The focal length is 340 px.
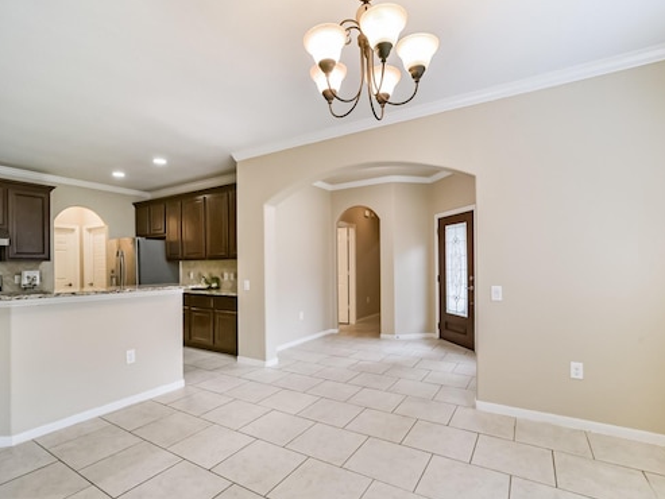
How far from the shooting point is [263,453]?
7.63 ft

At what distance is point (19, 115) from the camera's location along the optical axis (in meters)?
3.19

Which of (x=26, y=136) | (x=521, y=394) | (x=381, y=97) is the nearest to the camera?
(x=381, y=97)

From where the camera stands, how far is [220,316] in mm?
4865

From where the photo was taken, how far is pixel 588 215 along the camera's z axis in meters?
2.78

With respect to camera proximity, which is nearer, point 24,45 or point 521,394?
point 24,45

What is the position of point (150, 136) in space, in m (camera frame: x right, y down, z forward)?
(-2.11, -1.29, 3.88)

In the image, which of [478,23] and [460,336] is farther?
[460,336]

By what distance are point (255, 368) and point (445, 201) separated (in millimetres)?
3959

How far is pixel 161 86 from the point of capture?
2.82m

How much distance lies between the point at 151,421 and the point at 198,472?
993mm

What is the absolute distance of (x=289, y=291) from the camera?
5.39 metres

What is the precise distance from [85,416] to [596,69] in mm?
4986

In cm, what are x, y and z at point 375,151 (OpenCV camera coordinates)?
(43, -101, 363)

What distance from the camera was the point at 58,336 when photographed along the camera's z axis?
2.70 metres

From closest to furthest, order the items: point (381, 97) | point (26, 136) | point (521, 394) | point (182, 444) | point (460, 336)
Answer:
1. point (381, 97)
2. point (182, 444)
3. point (521, 394)
4. point (26, 136)
5. point (460, 336)

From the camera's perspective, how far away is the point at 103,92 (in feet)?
9.35

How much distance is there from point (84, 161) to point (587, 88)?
5.72 meters

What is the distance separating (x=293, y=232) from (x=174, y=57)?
10.9 feet

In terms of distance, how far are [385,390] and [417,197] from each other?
3.59 meters

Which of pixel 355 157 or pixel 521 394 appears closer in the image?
pixel 521 394

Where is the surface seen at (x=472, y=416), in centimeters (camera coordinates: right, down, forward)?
(119, 143, 296)

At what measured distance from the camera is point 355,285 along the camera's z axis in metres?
7.54
